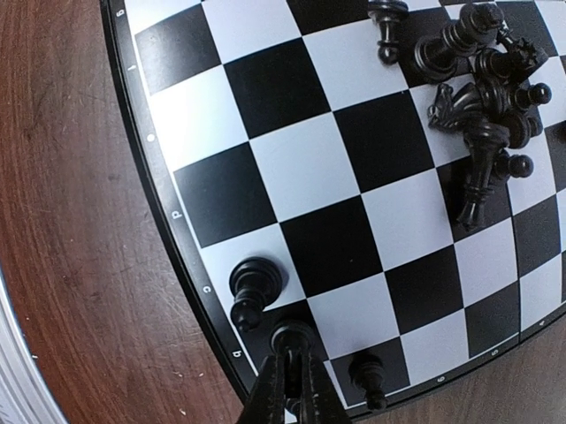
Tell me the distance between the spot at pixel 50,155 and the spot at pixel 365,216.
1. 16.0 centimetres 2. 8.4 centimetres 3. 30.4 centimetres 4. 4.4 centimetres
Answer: 1
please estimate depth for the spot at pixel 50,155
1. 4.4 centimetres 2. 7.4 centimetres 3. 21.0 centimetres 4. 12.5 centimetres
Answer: 4
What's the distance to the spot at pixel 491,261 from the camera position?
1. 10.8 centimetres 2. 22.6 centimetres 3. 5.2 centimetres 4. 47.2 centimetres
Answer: 1
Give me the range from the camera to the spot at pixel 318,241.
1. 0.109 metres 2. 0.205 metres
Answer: 1
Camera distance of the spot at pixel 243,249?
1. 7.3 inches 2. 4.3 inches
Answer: 2
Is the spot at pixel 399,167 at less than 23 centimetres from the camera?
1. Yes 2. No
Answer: 1
